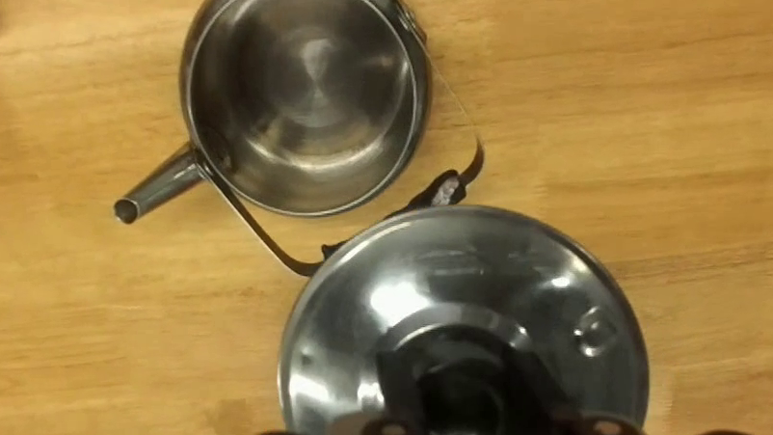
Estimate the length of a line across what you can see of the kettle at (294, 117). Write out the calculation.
Real span ≈ 10.7 cm
Edges: (180, 69), (407, 165)
Span in the image = sqrt((407 - 180)^2 + (165 - 69)^2) = 246 px
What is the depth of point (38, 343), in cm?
45.3
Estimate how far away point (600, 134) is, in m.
0.38
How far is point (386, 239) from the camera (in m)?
0.18
